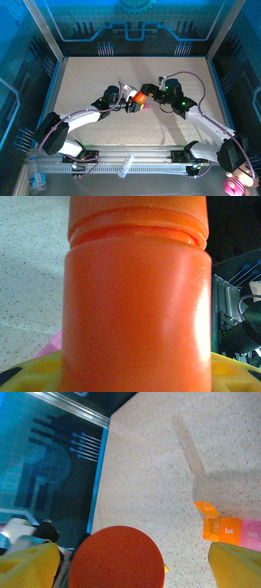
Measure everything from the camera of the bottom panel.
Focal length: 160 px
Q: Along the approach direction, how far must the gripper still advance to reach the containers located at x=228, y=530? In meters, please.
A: 0.116 m.
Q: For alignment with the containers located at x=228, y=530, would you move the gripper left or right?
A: Right.
